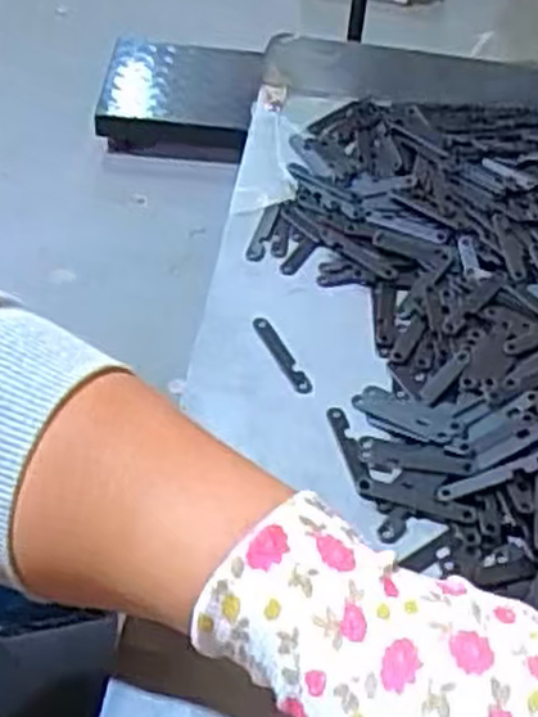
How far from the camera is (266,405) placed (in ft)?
1.51

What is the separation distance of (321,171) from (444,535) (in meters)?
0.26

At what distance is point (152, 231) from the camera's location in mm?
1772

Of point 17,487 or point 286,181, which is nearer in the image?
point 17,487

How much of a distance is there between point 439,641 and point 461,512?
0.14m

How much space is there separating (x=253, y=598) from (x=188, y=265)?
146.0cm

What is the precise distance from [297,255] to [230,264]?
0.04 metres

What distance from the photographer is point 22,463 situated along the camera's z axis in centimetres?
31.1

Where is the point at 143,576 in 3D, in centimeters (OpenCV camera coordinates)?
(-3.9, 6.7, 30.2)

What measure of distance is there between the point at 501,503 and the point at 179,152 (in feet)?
4.93

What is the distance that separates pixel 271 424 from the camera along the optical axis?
1.483ft

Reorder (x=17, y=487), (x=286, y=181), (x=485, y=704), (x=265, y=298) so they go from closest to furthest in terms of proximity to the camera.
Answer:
(x=485, y=704), (x=17, y=487), (x=265, y=298), (x=286, y=181)

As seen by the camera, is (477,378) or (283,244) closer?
(477,378)

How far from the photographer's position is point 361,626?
0.28 metres

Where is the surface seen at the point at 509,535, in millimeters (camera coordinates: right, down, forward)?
(101, 74, 408)

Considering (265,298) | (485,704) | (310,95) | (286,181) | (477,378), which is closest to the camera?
(485,704)

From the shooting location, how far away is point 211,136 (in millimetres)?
1804

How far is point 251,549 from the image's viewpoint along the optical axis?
0.29 meters

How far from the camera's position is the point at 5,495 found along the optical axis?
311 mm

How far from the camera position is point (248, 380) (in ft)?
1.54

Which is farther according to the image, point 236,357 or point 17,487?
point 236,357

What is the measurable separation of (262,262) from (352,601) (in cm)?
27.2

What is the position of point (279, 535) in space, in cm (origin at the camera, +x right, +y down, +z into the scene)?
(0.3, 5.4, 29.8)
